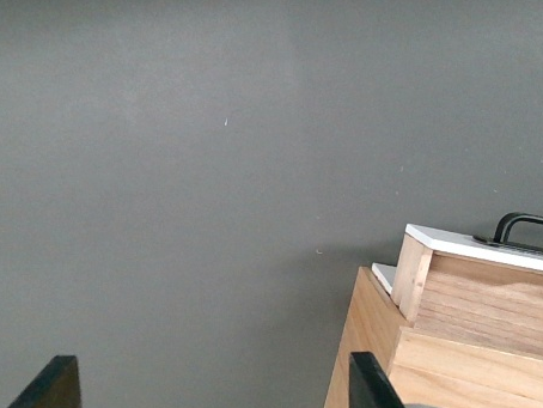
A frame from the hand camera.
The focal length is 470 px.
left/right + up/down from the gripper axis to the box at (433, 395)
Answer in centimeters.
right 17.4, then down 12.1
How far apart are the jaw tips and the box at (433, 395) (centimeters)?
31.2
